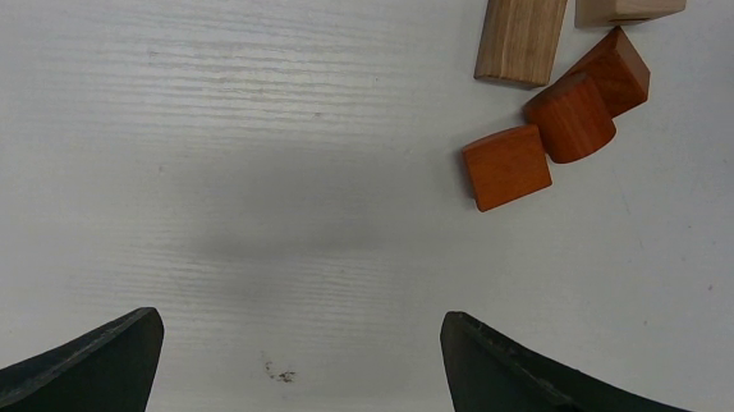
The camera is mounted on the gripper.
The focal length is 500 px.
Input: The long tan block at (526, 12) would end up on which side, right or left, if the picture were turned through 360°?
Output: right
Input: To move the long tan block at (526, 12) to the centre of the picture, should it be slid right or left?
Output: left
